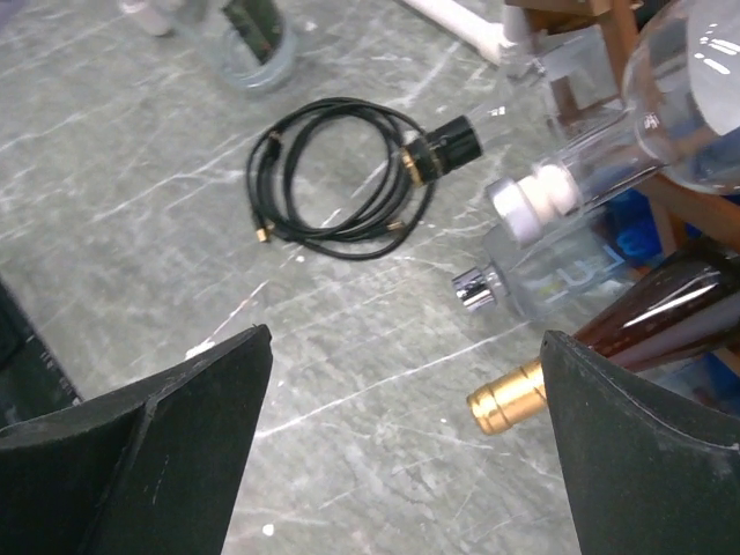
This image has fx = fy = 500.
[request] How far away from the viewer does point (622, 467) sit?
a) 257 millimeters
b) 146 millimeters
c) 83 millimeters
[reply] c
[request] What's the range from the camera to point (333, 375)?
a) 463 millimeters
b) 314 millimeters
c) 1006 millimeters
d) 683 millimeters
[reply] a
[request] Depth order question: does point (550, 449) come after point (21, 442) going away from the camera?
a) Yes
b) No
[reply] a
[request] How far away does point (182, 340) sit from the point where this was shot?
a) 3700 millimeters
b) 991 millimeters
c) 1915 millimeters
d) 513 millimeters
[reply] d
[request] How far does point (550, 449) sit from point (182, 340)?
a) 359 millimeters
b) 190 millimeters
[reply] a
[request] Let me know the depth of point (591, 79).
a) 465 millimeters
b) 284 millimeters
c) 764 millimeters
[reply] b
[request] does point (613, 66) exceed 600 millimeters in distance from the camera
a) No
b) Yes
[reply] a
